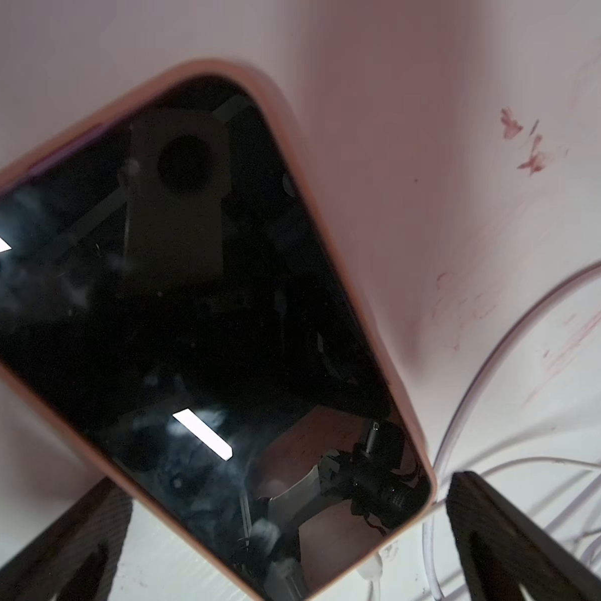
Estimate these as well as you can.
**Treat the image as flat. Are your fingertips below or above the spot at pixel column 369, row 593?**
above

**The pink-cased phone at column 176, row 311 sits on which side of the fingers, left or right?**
left

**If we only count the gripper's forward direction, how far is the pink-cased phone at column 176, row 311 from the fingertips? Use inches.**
~0.4 in

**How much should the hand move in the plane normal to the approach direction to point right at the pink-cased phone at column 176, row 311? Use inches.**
left 1.1 in / up 1.9 in

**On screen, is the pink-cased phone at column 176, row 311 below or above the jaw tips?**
above

